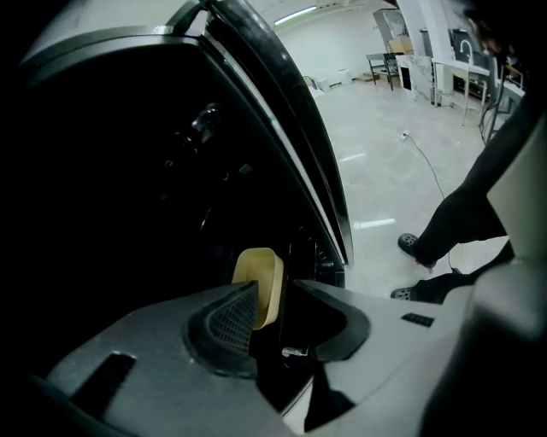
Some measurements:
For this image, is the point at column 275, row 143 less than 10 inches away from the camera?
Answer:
Yes.
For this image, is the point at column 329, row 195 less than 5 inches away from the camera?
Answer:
No.
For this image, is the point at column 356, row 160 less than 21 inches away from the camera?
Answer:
No.
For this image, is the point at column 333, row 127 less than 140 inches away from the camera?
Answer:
Yes.
